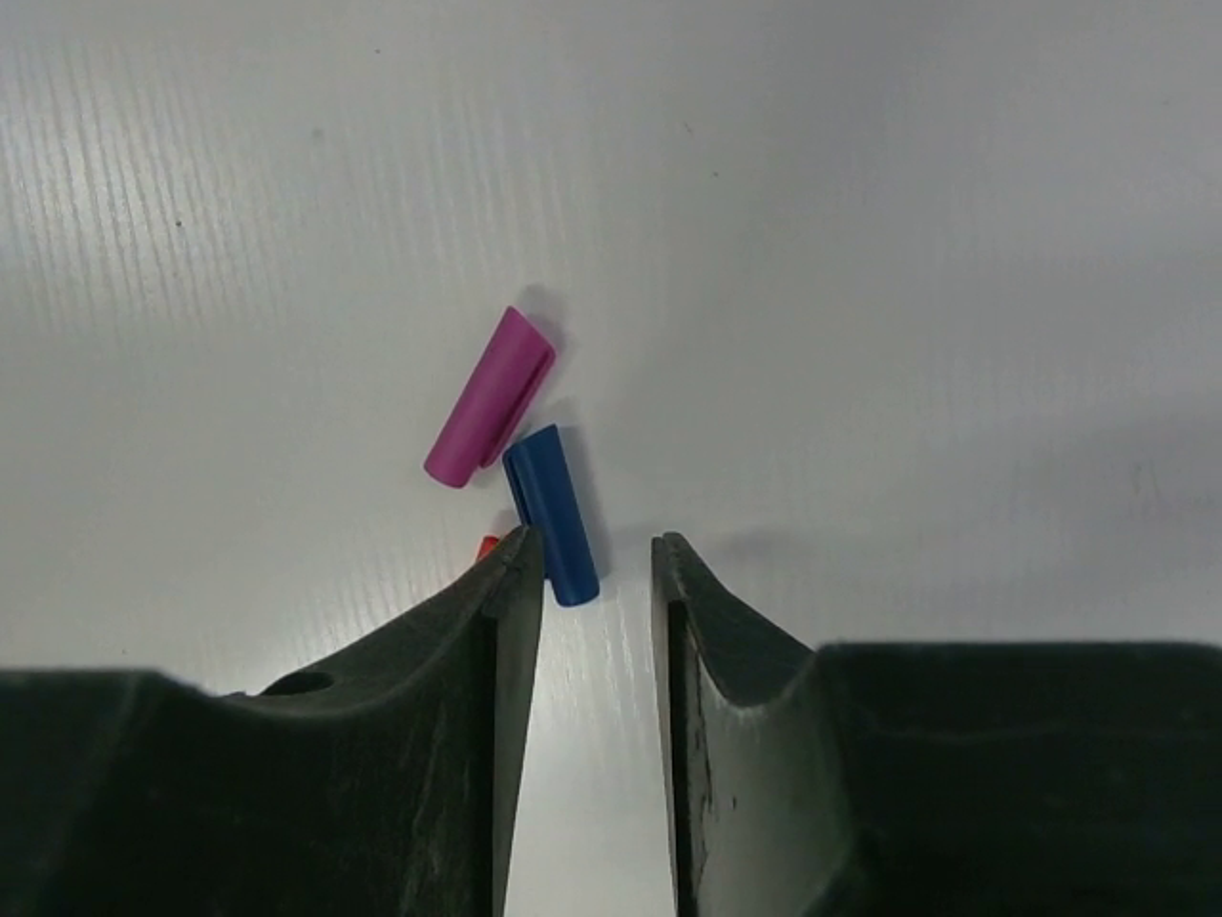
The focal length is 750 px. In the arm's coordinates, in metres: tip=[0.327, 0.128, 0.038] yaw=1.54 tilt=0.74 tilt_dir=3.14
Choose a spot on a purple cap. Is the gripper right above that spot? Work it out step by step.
Purple cap: pixel (516, 362)
Where the gripper would land: (615, 506)
Gap right in the picture ≈ -0.021 m
Gap up in the picture ≈ 0.034 m
Picture right, in the arm's axes = (cos(yaw), sin(yaw)) = (cos(1.54), sin(1.54)) = (0.031, 1.000)
Picture up, in the arm's axes = (-sin(yaw), cos(yaw)) = (-1.000, 0.031)
Move = gap right * picture right + gap up * picture up = -0.021 * (0.031, 1.000) + 0.034 * (-1.000, 0.031) = (-0.035, -0.020) m
Goal = tip + move = (0.327, 0.128) + (-0.035, -0.020) = (0.292, 0.108) m
Length of the move = sqrt((-0.035)^2 + (-0.020)^2) = 0.040 m
Lined up (within 0.02 m)? 0.040 >= 0.02, so no
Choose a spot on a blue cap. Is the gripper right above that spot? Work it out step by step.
Blue cap: pixel (537, 469)
Where the gripper would land: (615, 506)
Gap right in the picture ≈ -0.017 m
Gap up in the picture ≈ 0.010 m
Picture right, in the arm's axes = (cos(yaw), sin(yaw)) = (cos(1.54), sin(1.54)) = (0.031, 1.000)
Picture up, in the arm's axes = (-sin(yaw), cos(yaw)) = (-1.000, 0.031)
Move = gap right * picture right + gap up * picture up = -0.017 * (0.031, 1.000) + 0.010 * (-1.000, 0.031) = (-0.011, -0.017) m
Goal = tip + move = (0.327, 0.128) + (-0.011, -0.017) = (0.316, 0.111) m
Length of the move = sqrt((-0.011)^2 + (-0.017)^2) = 0.02025 m
Lined up (within 0.02 m)? 0.02025 >= 0.02, so no
